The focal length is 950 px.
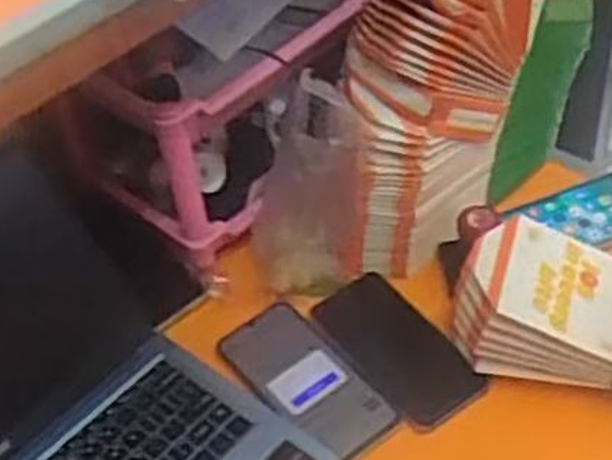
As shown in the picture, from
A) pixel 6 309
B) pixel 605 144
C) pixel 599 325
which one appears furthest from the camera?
pixel 605 144

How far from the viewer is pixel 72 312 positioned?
2.731ft

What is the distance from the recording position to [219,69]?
0.832m

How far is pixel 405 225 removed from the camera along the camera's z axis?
829 millimetres

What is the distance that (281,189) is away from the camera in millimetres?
895

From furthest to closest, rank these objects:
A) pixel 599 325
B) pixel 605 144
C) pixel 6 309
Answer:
pixel 605 144, pixel 6 309, pixel 599 325

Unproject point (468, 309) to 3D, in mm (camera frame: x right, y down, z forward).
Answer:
(130, 63, 755)

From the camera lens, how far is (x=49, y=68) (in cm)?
58.5

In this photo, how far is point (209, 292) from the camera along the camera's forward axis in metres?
0.862

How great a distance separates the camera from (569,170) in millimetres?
966

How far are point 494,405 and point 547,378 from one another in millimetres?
49

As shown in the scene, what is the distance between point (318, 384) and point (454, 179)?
213mm

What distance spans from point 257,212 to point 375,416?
23.7 centimetres

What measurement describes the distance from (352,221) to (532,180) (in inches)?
8.90

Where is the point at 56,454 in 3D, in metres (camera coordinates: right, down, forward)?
(-0.196, 0.177, 0.756)

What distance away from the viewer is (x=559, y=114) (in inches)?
35.72

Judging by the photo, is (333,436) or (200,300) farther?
(200,300)

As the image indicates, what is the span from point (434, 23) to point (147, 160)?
30.6 cm

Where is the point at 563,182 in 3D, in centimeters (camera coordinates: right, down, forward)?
(26.3, -4.9, 96.4)

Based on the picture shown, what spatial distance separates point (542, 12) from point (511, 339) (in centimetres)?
28.3

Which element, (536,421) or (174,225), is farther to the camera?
(174,225)

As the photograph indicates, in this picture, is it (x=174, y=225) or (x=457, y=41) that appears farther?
(x=174, y=225)

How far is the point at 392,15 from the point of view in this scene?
0.748 m
